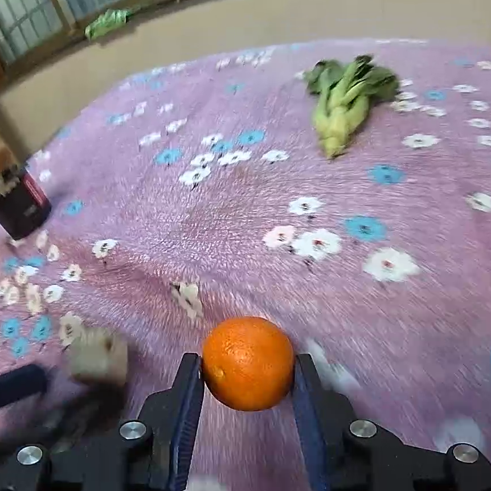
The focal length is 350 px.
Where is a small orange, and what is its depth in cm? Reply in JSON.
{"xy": [249, 357], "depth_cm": 11.1}
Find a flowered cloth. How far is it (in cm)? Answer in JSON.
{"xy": [483, 273], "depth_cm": 14.9}
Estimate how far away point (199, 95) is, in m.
0.393
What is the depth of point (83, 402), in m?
0.151
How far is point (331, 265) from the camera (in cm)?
18.0
